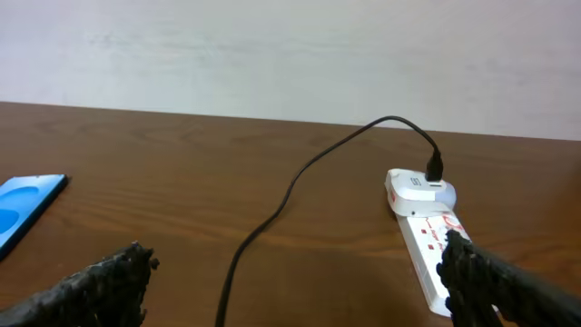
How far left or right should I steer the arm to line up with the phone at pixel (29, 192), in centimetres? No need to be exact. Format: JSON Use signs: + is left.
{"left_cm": 33}
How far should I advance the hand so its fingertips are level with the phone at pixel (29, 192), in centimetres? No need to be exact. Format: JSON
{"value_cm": 25}
